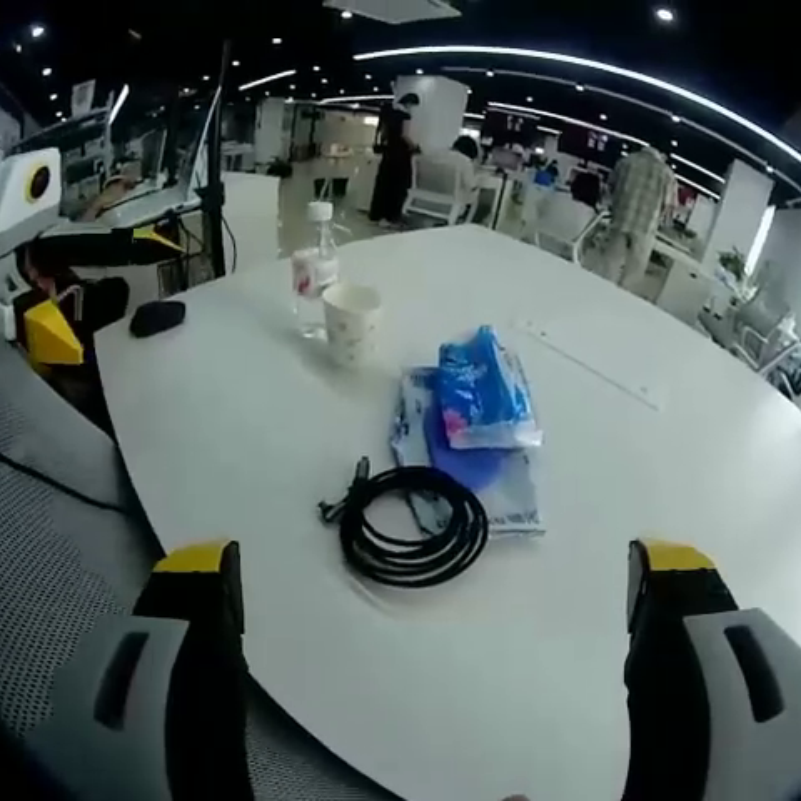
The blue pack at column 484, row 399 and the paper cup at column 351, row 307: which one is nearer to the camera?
The blue pack is in front.

